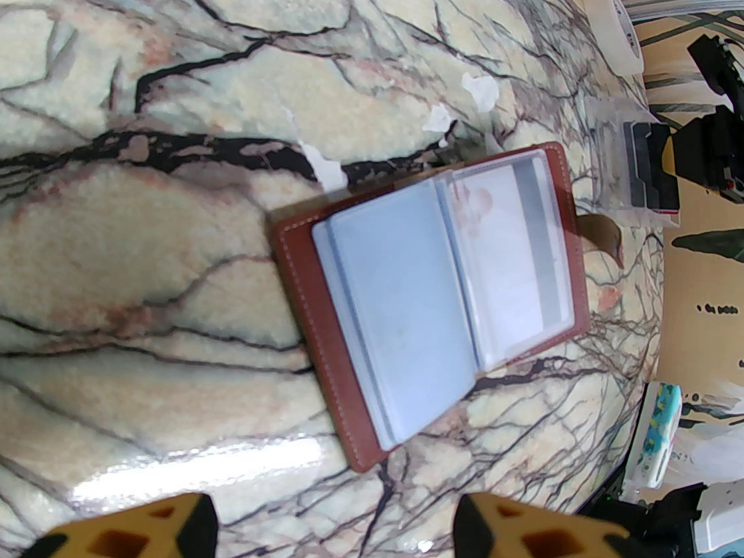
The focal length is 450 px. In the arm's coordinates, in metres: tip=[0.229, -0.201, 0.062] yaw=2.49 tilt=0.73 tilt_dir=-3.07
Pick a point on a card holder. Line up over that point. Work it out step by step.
Card holder: at (427, 294)
Where the gripper would land: (215, 432)
Gap right in the image: about 0.085 m
Gap up in the image: about 0.046 m
Image right, in the arm's axes = (cos(yaw), sin(yaw)) = (cos(2.49), sin(2.49)) = (-0.795, 0.606)
Image up, in the arm's axes = (-sin(yaw), cos(yaw)) = (-0.606, -0.795)
Move = gap right * image right + gap up * image up = 0.085 * (-0.795, 0.606) + 0.046 * (-0.606, -0.795) = (-0.095, 0.015) m
Target = tip + move = (0.229, -0.201) + (-0.095, 0.015) = (0.134, -0.186) m
Length of the move = sqrt((-0.095)^2 + 0.015^2) = 0.096 m
Lined up before the move (within 0.02 m)? 0.096 >= 0.02, so no
